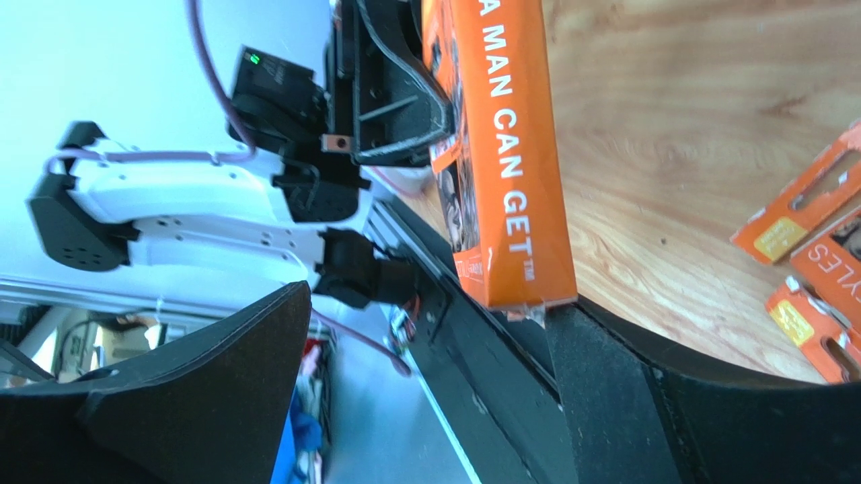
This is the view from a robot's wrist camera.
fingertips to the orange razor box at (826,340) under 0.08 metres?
No.
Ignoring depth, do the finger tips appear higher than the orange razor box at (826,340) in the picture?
Yes.
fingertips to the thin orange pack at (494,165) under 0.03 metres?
No.
